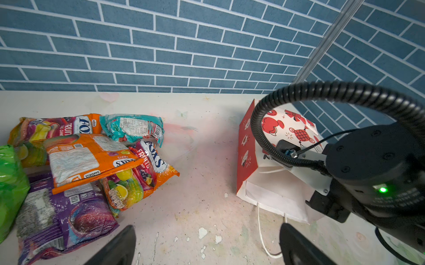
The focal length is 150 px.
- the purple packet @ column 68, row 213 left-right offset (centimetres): left: 22.1
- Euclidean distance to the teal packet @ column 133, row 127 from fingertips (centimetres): 31.2
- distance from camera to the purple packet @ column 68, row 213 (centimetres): 24.0
